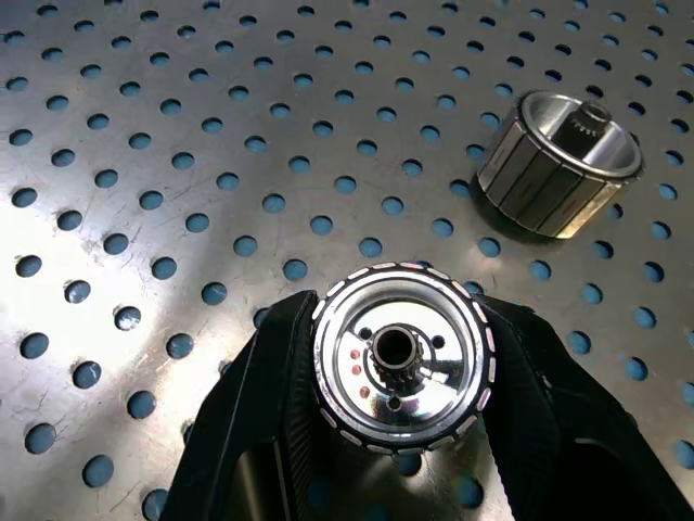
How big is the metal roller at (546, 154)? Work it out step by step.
Physical size ≈ 3.5 cm
Opposite edges: (507, 115), (600, 208)
Apparent size = sqrt((600 - 507)^2 + (208 - 115)^2) = 132 px
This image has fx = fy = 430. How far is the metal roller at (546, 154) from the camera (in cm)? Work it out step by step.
Distance = focal length * physical size / apparent size = 430 * 3.5 / 132 = 11.4 cm
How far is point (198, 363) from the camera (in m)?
0.106
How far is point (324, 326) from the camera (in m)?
0.088
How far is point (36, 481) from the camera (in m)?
0.092
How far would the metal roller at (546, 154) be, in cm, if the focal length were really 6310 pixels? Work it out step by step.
Distance = focal length * physical size / apparent size = 6310 * 3.5 / 132 = 167.3 cm
